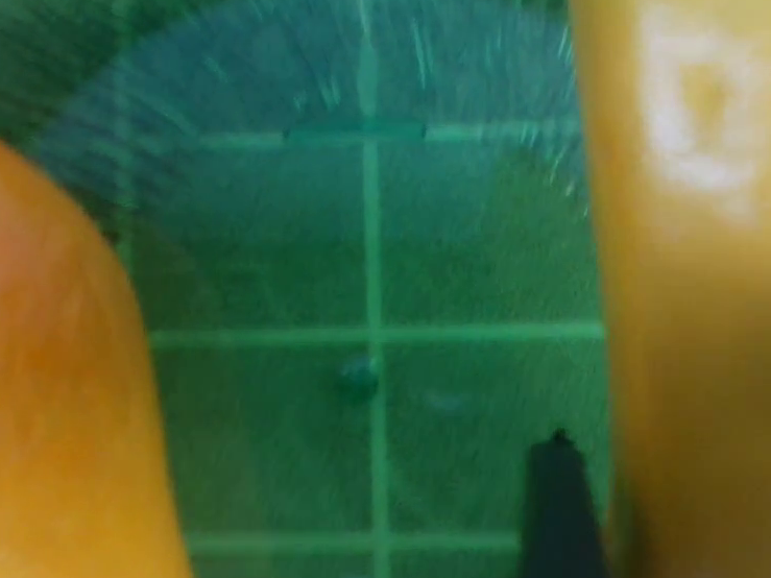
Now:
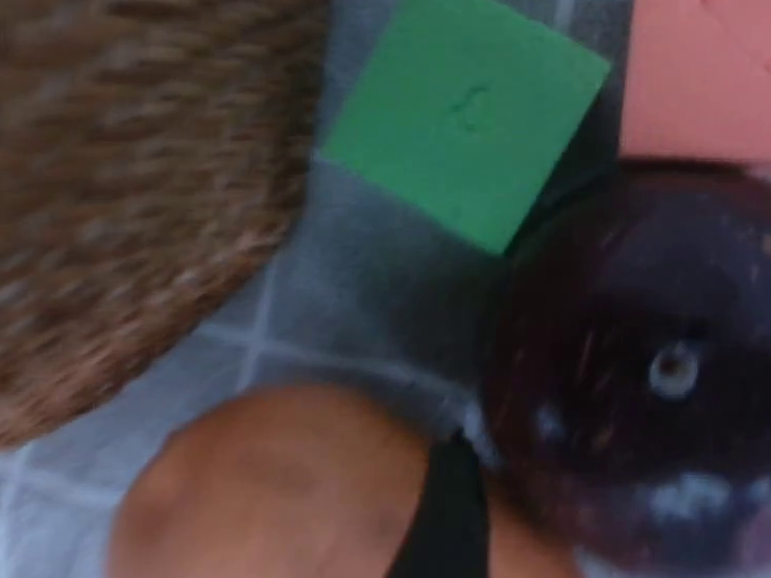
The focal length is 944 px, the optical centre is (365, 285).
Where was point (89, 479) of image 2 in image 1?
out of view
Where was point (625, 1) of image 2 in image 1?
out of view
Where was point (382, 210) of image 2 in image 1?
out of view
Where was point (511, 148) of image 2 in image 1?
out of view
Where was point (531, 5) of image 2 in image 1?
out of view
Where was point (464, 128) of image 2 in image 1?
out of view
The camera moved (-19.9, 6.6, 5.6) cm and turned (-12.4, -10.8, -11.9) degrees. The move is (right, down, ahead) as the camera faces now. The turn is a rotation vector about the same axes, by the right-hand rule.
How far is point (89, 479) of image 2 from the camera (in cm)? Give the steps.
In image 1: out of view, so can't triangulate
Estimated depth ≈ 21.2 cm
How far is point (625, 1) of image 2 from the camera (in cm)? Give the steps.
In image 1: out of view, so can't triangulate
Estimated depth ≈ 17.7 cm
